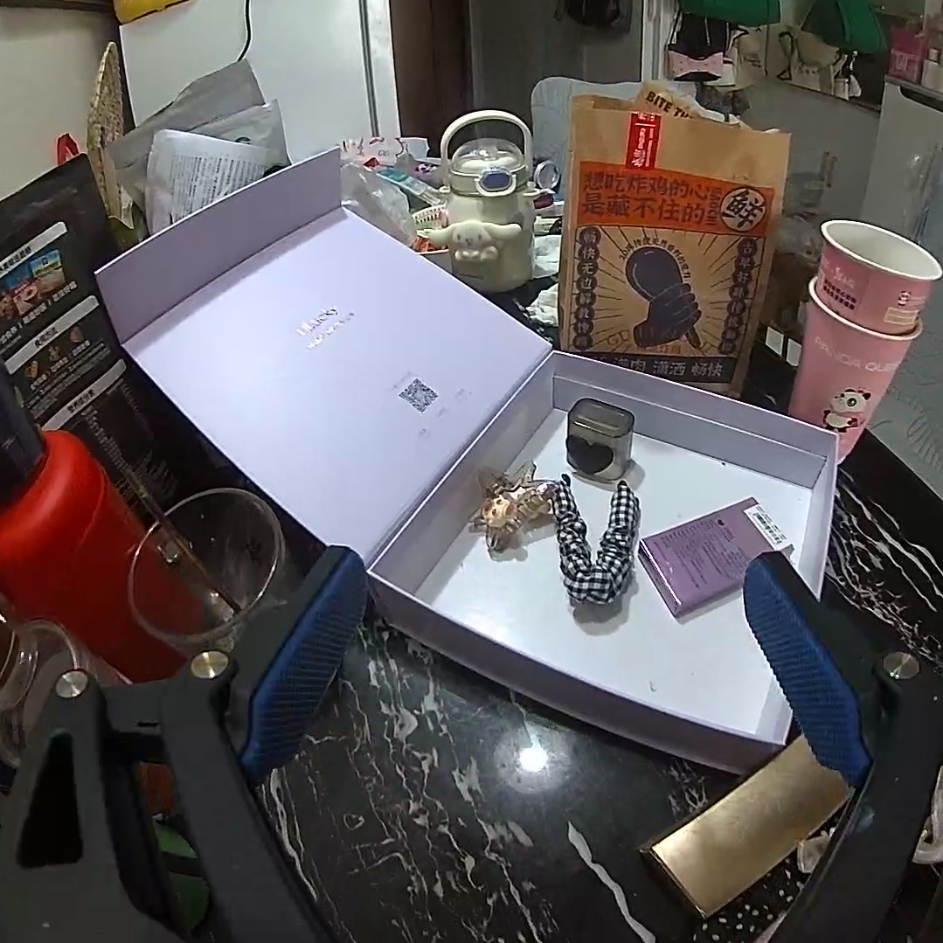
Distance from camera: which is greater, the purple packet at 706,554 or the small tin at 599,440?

the small tin

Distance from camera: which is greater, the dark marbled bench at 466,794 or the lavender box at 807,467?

the lavender box

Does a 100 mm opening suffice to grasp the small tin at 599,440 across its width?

yes

